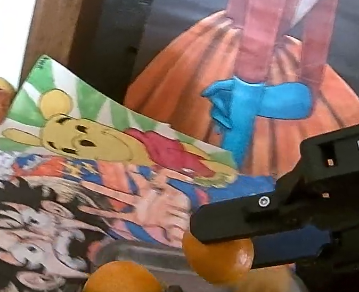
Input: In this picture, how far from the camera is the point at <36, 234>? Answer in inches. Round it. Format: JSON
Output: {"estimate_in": 13}
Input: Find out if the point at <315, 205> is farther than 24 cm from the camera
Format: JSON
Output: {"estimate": false}
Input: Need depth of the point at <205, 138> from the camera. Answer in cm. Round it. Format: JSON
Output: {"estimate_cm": 91}
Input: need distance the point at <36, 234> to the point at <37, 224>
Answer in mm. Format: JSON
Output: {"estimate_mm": 17}
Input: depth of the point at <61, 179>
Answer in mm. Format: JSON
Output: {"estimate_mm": 426}
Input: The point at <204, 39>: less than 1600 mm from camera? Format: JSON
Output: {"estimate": true}
